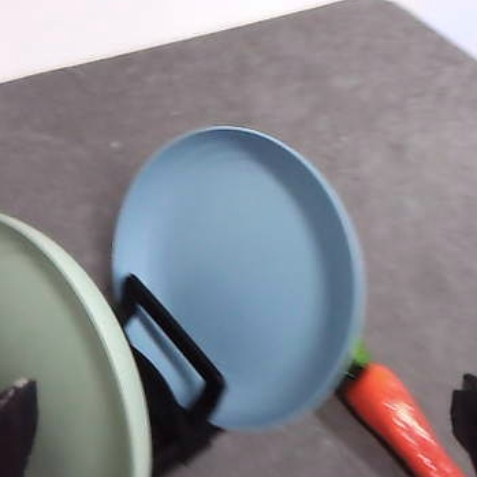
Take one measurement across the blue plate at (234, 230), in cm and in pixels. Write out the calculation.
Real size ≈ 19.8 cm
Edge pixels: (159, 152), (333, 389)
Size in the image = √((333 − 159)² + (389 − 152)²) = 294 px
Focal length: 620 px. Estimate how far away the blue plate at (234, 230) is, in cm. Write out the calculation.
Distance = focal length × real size / size in the image = 620 × 19.8 / 294 = 41.8 cm
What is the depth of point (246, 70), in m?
0.75
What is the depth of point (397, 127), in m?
0.74
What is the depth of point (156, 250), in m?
0.46
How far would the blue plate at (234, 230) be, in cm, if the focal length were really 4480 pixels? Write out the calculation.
Distance = focal length × real size / size in the image = 4480 × 19.8 / 294 = 301.7 cm
